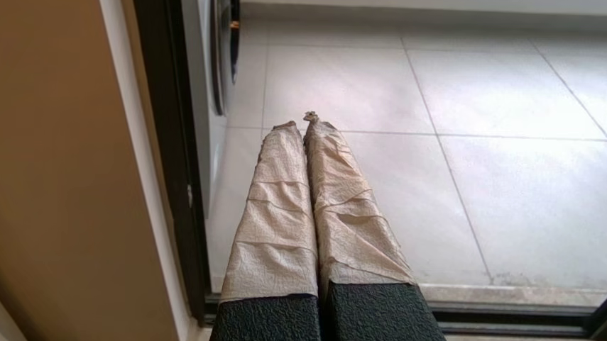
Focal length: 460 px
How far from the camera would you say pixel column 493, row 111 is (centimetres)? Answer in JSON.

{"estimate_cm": 164}

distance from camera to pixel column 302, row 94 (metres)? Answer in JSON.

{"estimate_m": 1.66}

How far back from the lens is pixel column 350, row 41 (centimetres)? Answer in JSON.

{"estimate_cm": 195}

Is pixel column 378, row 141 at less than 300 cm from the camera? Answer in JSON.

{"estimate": true}

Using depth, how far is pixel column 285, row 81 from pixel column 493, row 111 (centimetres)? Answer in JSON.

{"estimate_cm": 73}

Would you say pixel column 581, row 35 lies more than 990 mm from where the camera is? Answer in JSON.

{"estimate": true}

